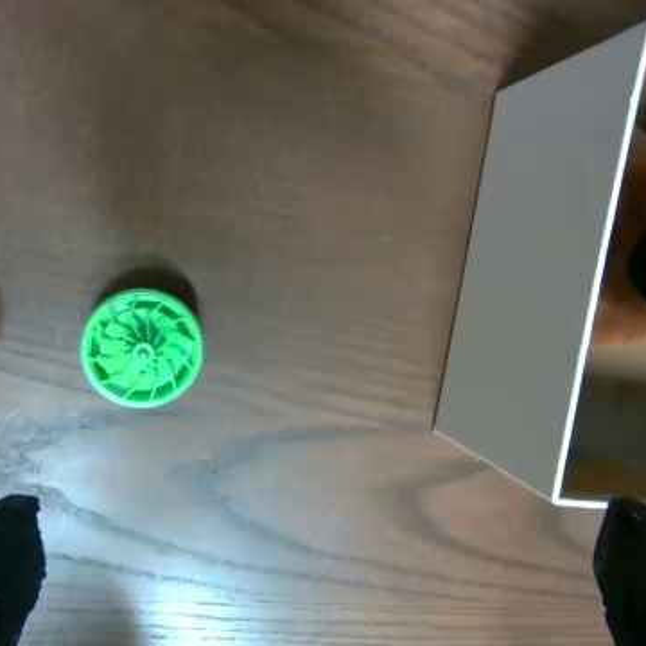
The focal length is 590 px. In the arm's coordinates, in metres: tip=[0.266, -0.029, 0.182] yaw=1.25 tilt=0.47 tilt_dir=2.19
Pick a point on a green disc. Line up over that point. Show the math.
Green disc: pixel (144, 345)
Going straight down, the gripper lands at: (196, 371)
Offset right in the picture ≈ -0.022 m
Offset up in the picture ≈ 0.013 m
Picture right, in the arm's axes = (cos(yaw), sin(yaw)) = (cos(1.25), sin(1.25)) = (0.315, 0.949)
Picture up, in the arm's axes = (-sin(yaw), cos(yaw)) = (-0.949, 0.315)
Move = offset right × picture right + offset up × picture up = -0.022 × (0.315, 0.949) + 0.013 × (-0.949, 0.315) = (-0.019, -0.017) m
Goal = tip + move = (0.266, -0.029) + (-0.019, -0.017) = (0.247, -0.046) m
Distance to move = √((-0.019)² + (-0.017)²) = 0.025 m
Lined up before moving (within 0.02 m)? 0.025 ≥ 0.02, so no
